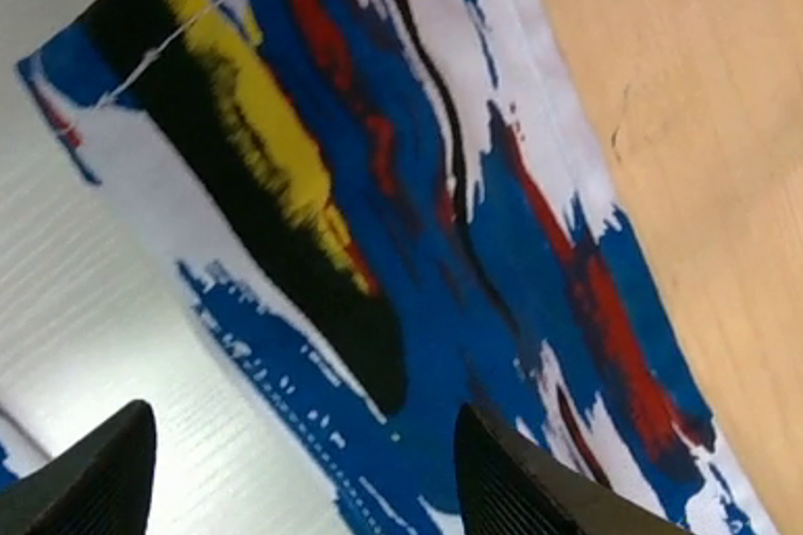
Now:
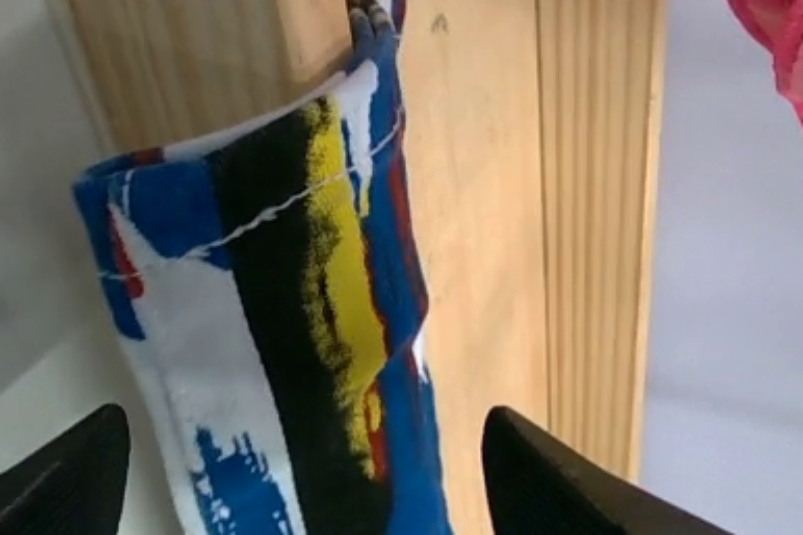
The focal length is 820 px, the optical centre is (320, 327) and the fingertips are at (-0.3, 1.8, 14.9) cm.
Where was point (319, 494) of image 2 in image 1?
[330, 317]
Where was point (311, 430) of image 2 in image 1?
[289, 252]
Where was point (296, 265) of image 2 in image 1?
[206, 100]
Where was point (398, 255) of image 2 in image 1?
[315, 73]
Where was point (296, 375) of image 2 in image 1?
[248, 201]
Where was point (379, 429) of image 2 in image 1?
[351, 244]
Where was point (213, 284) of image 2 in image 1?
[134, 125]
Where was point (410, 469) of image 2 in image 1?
[403, 278]
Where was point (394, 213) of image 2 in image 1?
[303, 32]
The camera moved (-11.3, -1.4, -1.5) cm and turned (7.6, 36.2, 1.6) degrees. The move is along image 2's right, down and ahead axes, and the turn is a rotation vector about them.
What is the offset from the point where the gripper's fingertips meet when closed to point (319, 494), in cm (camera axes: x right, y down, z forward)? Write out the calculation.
In image 1: (330, 317)
Lens distortion: small
Without the rotation = (330, 317) rotated by (-7.6, -36.2, -1.6) degrees = (-267, 449)
Parallax in x = -267 - 319 = -586 px
Pixels from centre = -267 - 320 = -587 px
Depth = (focal length × move right - pixels from centre × move ahead) / parallax = (820 × (-11.3) - (-587) × (-1.5)) / (-586) = (-9266 - 880.5) / (-586) = -10146.5 / (-586) = 17.3 cm
Right of the camera = (x - centre x) × depth / focal length = (319 - 320) × 17.3 / 820 = 0.0 cm
Down from the camera = (y - centre y) × depth / focal length = (494 - 327) × 17.3 / 820 = 3.5 cm
From the fingertips = (right, down, depth) - fingertips = (0.0, 3.5, 17.3) - (-0.3, 1.8, 14.9) = (0.3, 1.7, 2.4) cm
Between the fingers? no
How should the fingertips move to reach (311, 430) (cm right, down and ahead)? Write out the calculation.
In image 1: (289, 252)
Lens distortion: small
Without the rotation = (289, 252) rotated by (-7.6, -36.2, -1.6) degrees = (-330, 370)
Parallax in x = -330 - 311 = -641 px
Pixels from centre = -330 - 320 = -650 px
Depth = (focal length × move right - pixels from centre × move ahead) / parallax = (820 × (-11.3) - (-650) × (-1.5)) / (-641) = (-9266 - 975) / (-641) = -10241 / (-641) = 16.0 cm
Right of the camera = (x - centre x) × depth / focal length = (311 - 320) × 16.0 / 820 = -0.2 cm
Down from the camera = (y - centre y) × depth / focal length = (430 - 327) × 16.0 / 820 = 2.0 cm
From the fingertips = (right, down, depth) - fingertips = (-0.2, 2.0, 16.0) - (-0.3, 1.8, 14.9) = (0.1, 0.2, 1.1) cm
Between the fingers? yes
